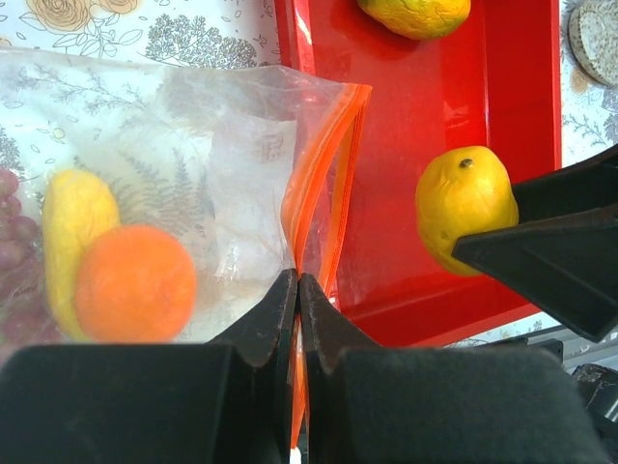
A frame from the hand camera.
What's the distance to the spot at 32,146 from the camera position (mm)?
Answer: roughly 269mm
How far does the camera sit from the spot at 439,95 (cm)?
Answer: roughly 40.9cm
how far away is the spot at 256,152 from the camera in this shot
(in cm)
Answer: roughly 32.1cm
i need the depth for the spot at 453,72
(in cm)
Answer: roughly 41.5cm
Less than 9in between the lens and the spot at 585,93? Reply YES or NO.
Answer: NO
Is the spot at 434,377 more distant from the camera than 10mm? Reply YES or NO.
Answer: YES
